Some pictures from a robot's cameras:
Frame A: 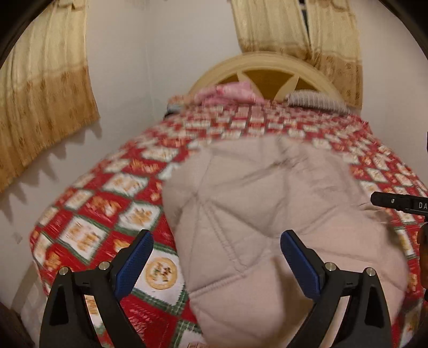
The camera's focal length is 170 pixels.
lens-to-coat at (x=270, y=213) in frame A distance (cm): 14.5
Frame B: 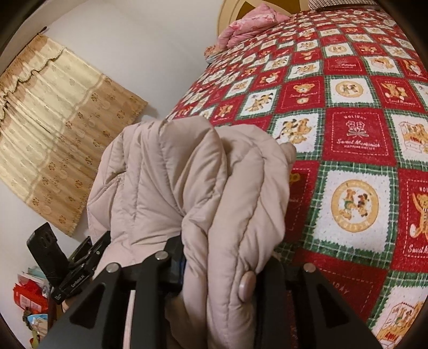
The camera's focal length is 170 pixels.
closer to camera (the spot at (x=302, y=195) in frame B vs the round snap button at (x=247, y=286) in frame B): round snap button at (x=247, y=286) in frame B
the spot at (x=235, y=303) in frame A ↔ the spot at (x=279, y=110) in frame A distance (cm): 123.7
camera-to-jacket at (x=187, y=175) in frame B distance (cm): 9.4
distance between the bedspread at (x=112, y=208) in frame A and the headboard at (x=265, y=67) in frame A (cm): 178.4
